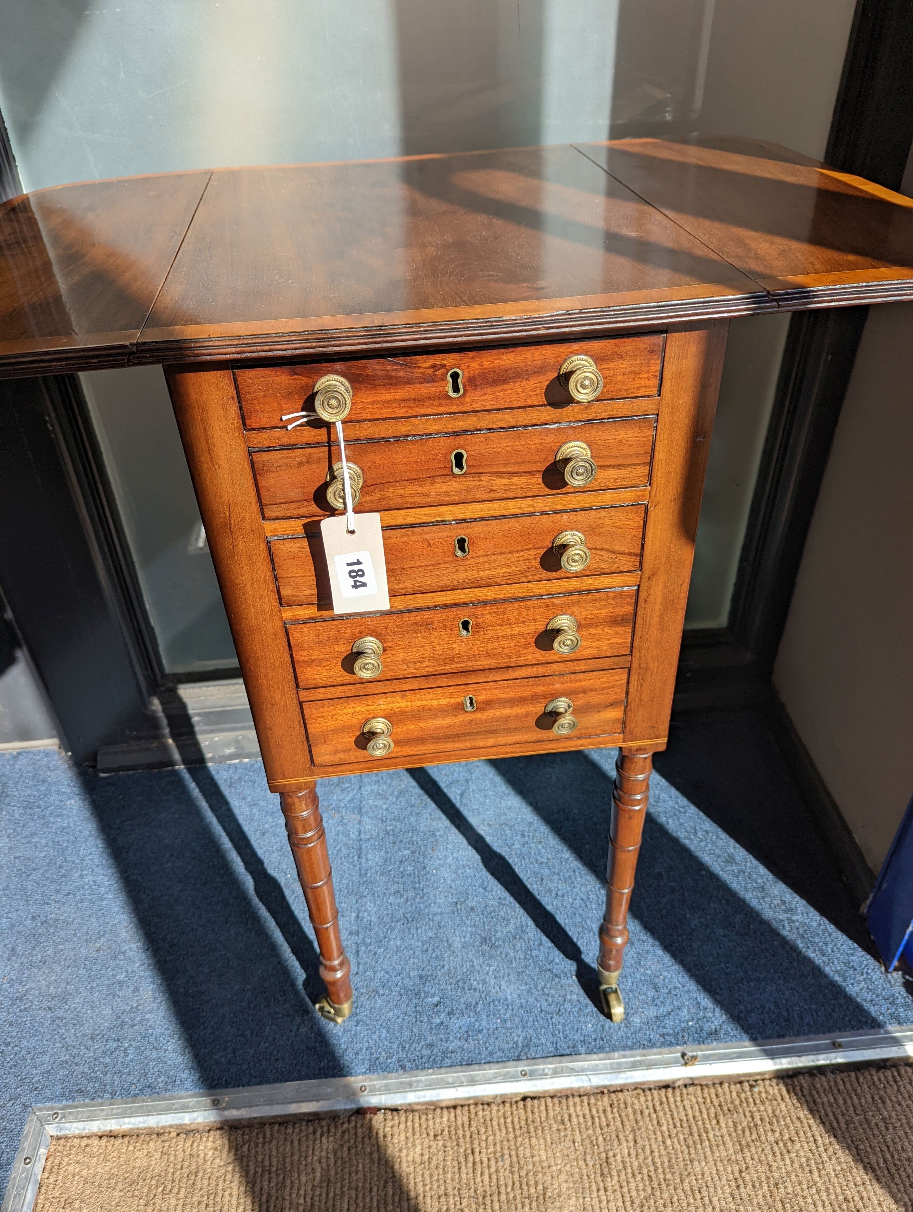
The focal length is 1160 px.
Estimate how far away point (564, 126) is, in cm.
132.5
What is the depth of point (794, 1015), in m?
1.282
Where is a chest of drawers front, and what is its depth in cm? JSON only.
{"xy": [464, 565], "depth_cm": 98.8}
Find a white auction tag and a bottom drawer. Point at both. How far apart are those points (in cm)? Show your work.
White auction tag: pixel (355, 564), depth ≈ 95.7 cm
Bottom drawer: pixel (467, 718), depth ≈ 108.9 cm
Difference across the image ≈ 16.8 cm
Depth difference = 108.9 - 95.7 = 13.2 cm
Distance = √(difference across the image² + depth difference²) = √(16.8² + 13.2²) = 21.4 cm
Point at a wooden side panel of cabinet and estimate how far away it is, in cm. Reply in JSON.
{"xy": [672, 525], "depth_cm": 99.1}
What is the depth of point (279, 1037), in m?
1.286
